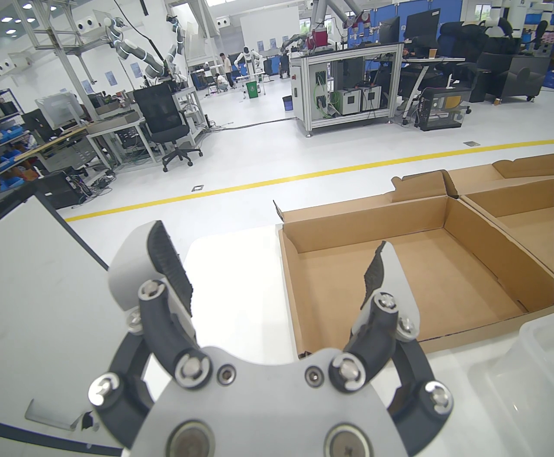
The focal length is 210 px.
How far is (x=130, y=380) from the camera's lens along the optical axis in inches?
2.61

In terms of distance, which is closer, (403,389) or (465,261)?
(403,389)

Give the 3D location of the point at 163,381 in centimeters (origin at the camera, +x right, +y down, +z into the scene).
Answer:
(-14.5, 20.4, 26.9)

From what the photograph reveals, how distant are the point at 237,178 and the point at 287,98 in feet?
9.063

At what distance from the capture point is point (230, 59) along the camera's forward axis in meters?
5.510

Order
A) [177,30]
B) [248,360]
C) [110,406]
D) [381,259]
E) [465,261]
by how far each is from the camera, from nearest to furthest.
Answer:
[110,406]
[381,259]
[248,360]
[465,261]
[177,30]

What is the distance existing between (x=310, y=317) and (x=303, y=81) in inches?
117.76

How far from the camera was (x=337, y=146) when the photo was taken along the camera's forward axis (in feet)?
8.168

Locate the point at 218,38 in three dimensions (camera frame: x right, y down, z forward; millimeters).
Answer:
(-1373, -5150, 5235)

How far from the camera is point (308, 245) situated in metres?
0.401

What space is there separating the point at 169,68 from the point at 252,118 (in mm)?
1594

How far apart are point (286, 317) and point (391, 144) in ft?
8.647

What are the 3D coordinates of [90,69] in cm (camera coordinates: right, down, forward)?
(-314.7, -282.7, 328.9)

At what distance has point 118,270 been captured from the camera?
0.278 ft

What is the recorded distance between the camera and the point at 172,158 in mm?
2988

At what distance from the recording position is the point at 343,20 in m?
2.778

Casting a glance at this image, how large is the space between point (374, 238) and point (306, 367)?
38.7 cm

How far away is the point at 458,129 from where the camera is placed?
2.345 m

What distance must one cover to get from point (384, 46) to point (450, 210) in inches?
120.40

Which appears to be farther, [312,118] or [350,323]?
[312,118]

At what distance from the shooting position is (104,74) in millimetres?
3399

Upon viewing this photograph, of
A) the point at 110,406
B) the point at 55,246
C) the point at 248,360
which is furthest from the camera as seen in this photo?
the point at 55,246

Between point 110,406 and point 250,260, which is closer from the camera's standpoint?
point 110,406
